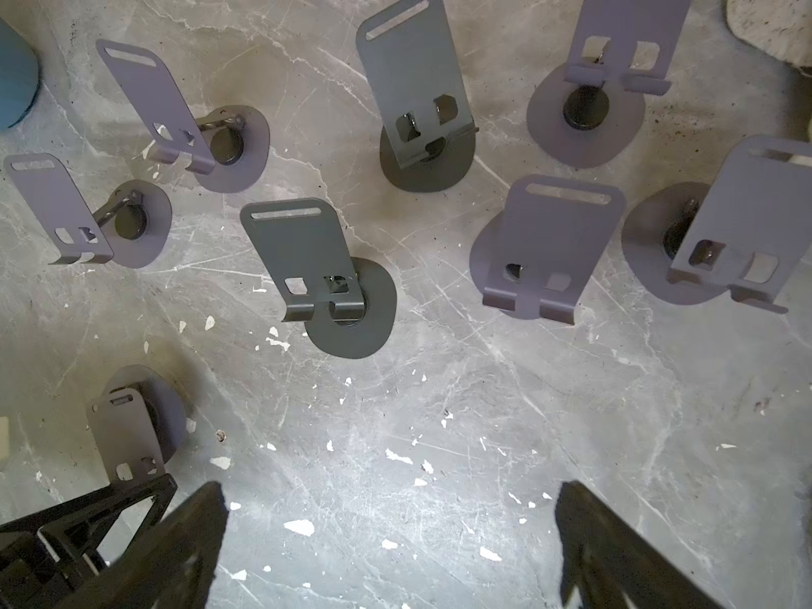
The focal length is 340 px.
1. Should the end effector go left or right so it's aligned with the slotted plate @ x=37, y=172?
left
2. how far till the fingertips are even with the slotted plate @ x=37, y=172
0.217 metres
3. To point directly at the slotted plate @ x=37, y=172, which way does the arm need to shift in the wrist camera view, upward or downward?
up
